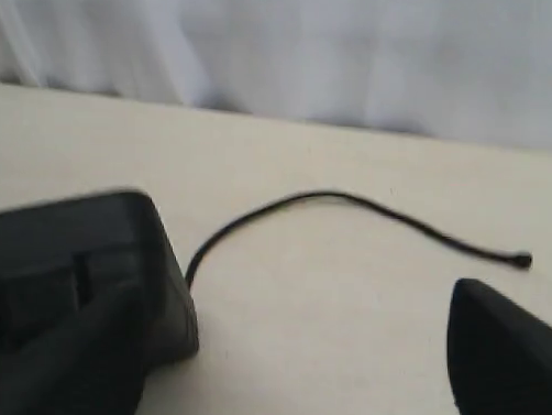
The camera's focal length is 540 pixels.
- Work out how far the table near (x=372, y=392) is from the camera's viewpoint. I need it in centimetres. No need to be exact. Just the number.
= 39
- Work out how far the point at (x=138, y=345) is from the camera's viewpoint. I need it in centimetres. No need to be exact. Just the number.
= 11
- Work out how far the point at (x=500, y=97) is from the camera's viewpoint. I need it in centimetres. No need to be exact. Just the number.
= 52
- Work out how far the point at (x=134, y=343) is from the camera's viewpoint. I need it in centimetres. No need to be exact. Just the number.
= 11
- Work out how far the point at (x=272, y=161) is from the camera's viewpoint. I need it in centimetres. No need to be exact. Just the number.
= 58
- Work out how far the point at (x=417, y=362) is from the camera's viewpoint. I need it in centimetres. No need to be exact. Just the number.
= 41
